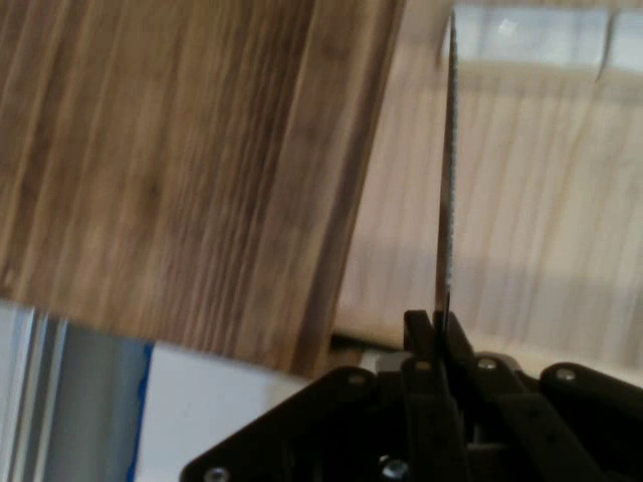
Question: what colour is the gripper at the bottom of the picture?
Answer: the gripper is black.

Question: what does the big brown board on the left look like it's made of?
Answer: wood

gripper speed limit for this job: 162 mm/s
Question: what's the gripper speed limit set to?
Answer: 162 mm/s

Question: How much distance separates the camera from the spot at (544,201)?
Answer: The depth is 41.8 cm.

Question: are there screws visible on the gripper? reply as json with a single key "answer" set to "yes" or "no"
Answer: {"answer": "yes"}

